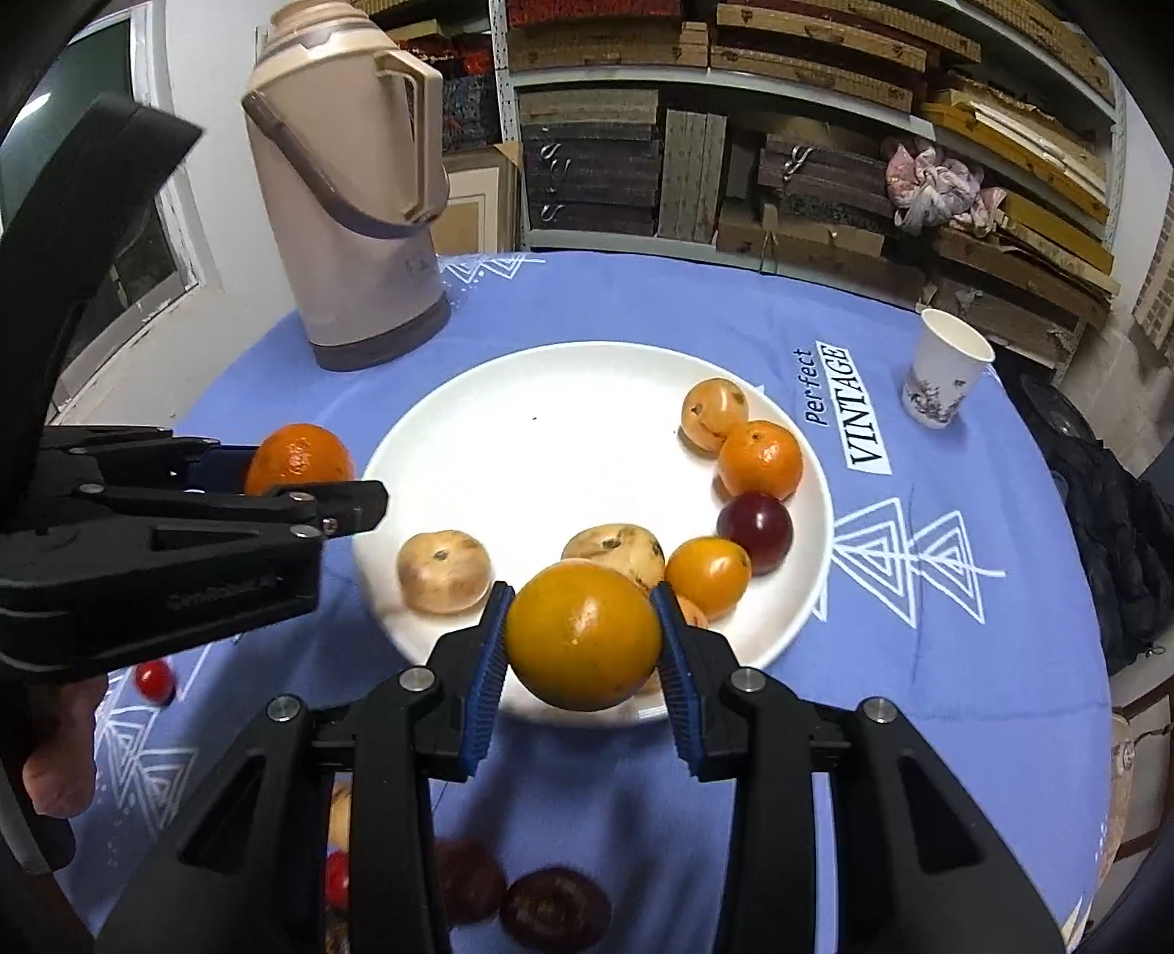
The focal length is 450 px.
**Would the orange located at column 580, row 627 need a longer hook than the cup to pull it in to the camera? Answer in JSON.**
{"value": "no"}

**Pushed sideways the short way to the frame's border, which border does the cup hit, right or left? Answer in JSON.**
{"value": "right"}

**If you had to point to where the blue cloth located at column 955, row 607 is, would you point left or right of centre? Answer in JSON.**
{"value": "right"}

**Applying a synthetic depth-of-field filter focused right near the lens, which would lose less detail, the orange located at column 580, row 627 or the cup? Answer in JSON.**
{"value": "the orange"}

